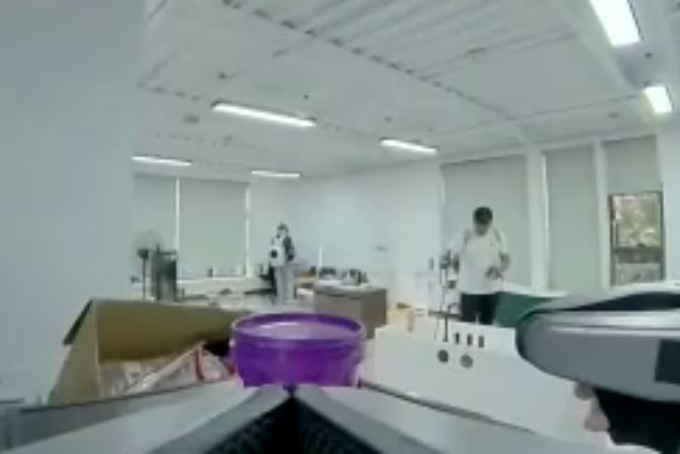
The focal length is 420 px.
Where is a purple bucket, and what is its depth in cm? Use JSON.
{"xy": [298, 348], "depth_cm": 43.7}
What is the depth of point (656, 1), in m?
2.12
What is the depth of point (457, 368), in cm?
297.8
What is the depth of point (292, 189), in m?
5.89
